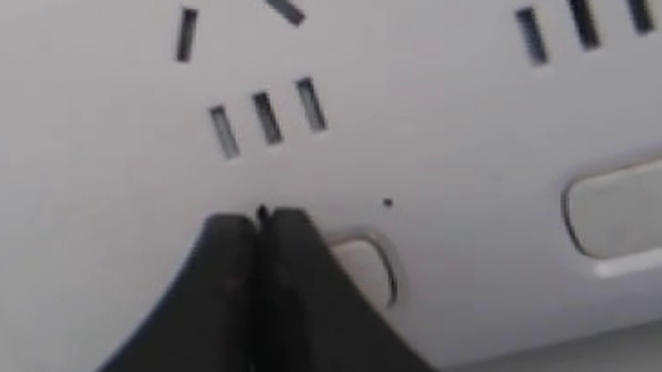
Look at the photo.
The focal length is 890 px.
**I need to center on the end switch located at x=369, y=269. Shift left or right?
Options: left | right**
right

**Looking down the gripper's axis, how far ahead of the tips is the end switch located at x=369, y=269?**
0.010 metres

